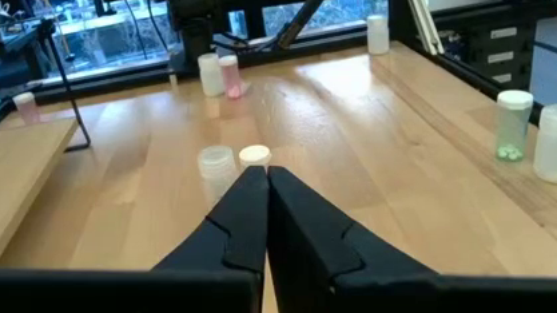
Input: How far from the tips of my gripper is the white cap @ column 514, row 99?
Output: 36.3 centimetres from the fingertips.
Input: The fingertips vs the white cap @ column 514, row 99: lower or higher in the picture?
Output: In the picture, the fingertips appear lower than the white cap @ column 514, row 99.
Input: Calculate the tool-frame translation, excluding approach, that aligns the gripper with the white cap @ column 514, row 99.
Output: The gripper should go 24.2 centimetres to the right and 6.3 centimetres down.
